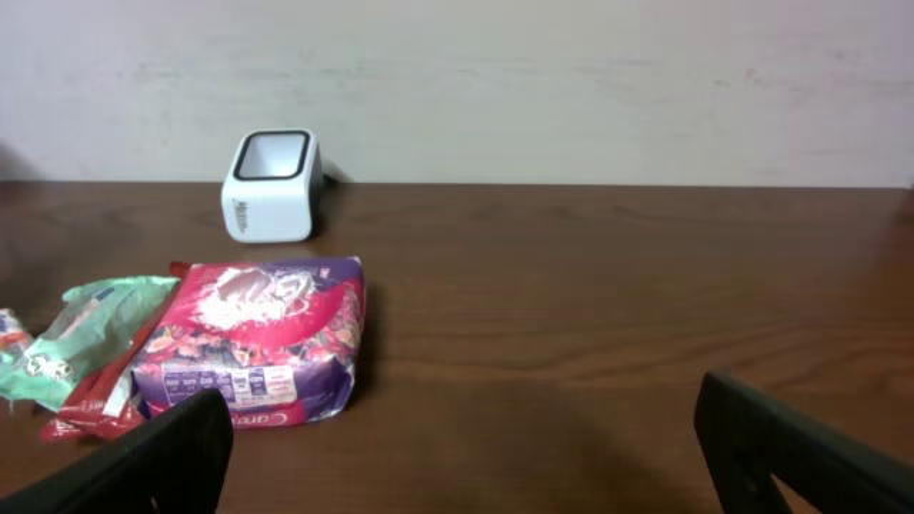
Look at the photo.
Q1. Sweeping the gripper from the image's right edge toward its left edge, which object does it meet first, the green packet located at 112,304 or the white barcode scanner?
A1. the white barcode scanner

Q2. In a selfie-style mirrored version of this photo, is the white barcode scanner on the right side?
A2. yes

